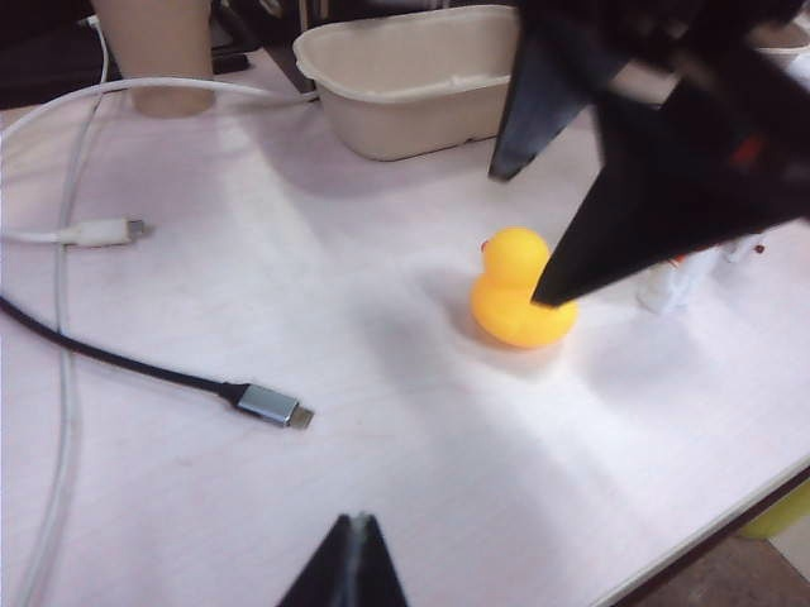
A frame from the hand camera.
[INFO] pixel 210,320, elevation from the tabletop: 0 inches
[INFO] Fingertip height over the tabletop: 4 inches
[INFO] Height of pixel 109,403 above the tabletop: 0 inches
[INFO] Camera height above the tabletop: 8 inches
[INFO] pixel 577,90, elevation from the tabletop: 4 inches
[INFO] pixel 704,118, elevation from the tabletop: 5 inches
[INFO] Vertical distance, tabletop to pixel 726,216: 4 inches
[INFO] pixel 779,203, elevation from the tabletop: 5 inches
